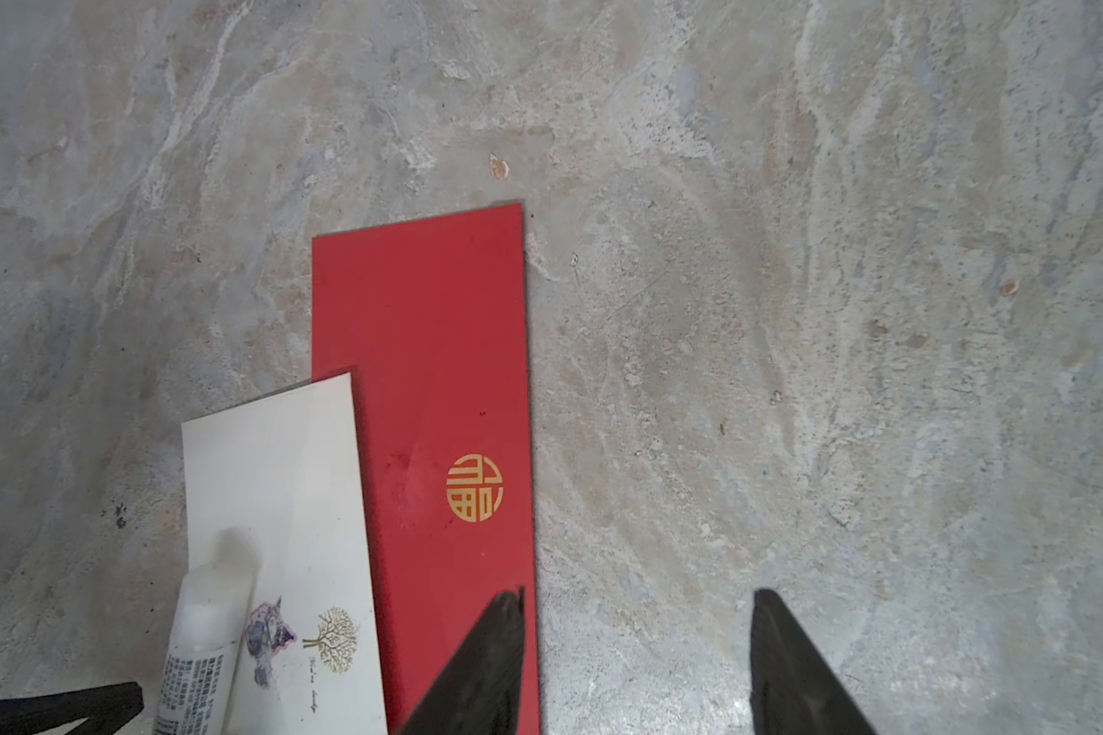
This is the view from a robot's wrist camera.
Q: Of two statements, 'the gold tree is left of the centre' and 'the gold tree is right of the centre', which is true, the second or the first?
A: the first
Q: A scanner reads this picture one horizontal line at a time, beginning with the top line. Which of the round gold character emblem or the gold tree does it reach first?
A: the round gold character emblem
